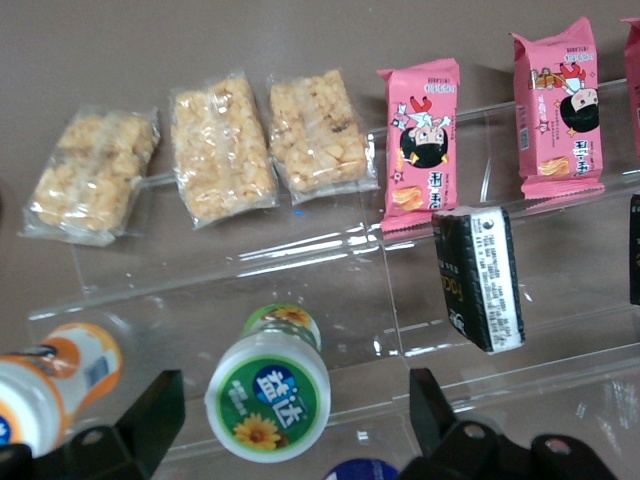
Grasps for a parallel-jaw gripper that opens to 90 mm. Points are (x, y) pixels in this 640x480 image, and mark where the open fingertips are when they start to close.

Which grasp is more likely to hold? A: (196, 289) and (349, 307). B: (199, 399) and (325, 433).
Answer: B

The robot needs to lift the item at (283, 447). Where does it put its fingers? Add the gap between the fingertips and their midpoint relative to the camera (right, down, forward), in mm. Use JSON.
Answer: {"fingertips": [[199, 362], [347, 397]], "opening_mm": 78, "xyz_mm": [-26, 71, 196]}

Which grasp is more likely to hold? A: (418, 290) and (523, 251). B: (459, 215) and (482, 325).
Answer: A

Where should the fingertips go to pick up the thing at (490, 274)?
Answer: [[427, 307], [517, 245]]

